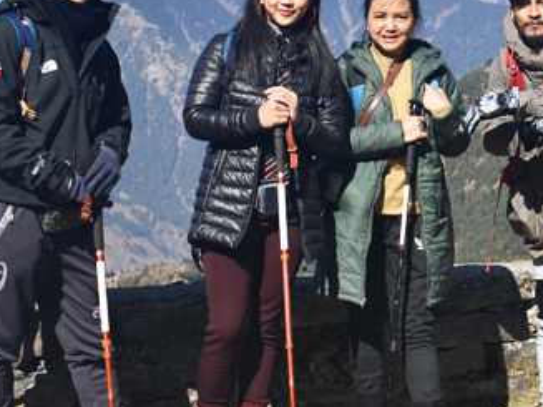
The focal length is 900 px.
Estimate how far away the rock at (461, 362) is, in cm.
482.4
